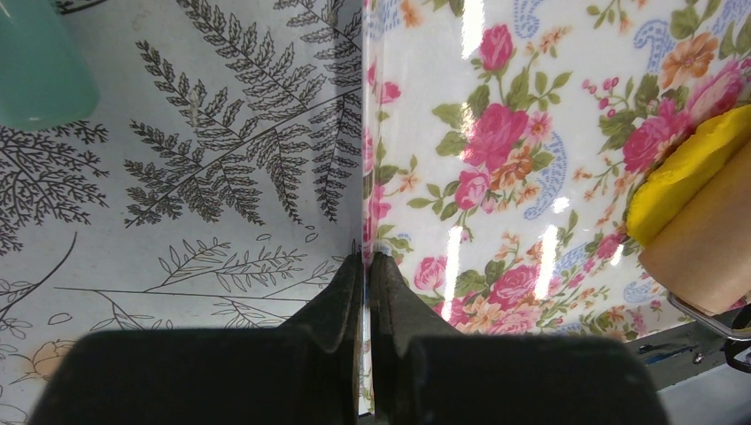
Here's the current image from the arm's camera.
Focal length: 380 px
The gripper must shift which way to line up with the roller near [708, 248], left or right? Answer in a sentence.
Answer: I'd say right.
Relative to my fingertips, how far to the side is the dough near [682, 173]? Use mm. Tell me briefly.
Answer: 139 mm right, roughly.
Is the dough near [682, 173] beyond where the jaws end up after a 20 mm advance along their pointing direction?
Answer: yes
